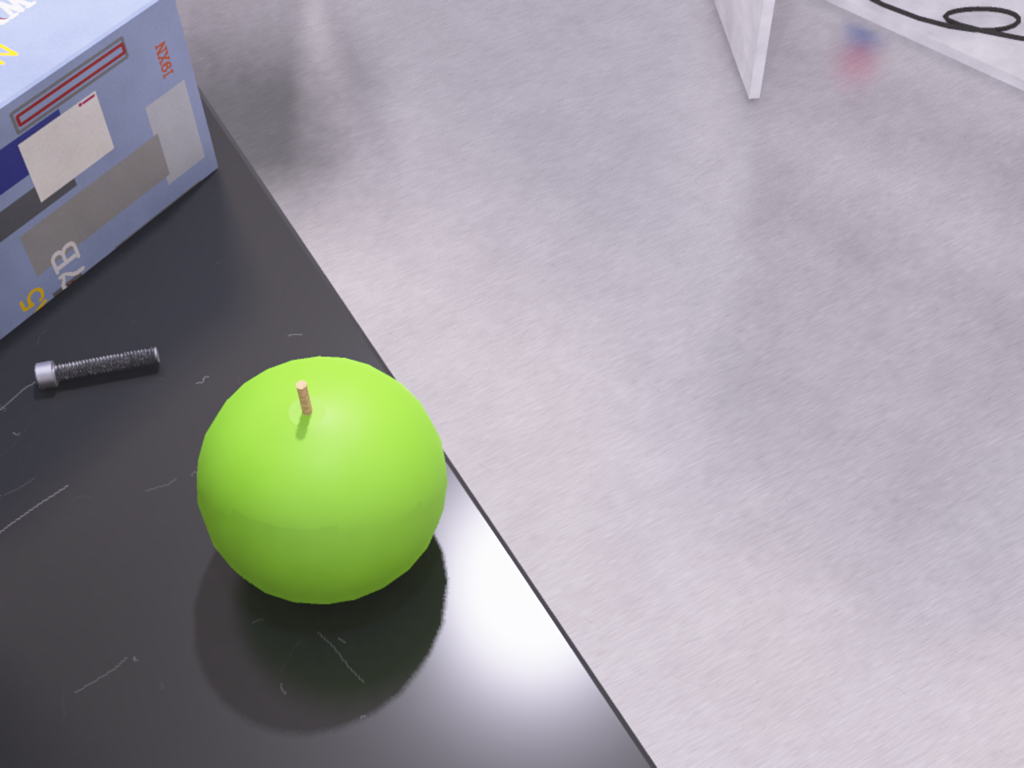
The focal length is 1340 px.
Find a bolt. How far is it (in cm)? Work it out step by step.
Location: (93, 366)
Edge pixels: (35, 376), (158, 356)
Apparent size = √((158 - 35)² + (376 - 356)²) = 125 px
Physical size ≈ 3.6 cm
Distance = focal length × physical size / apparent size = 1340 × 3.6 / 125 = 38.6 cm
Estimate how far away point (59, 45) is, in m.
0.383
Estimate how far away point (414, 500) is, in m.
0.322
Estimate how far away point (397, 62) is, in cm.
181.3
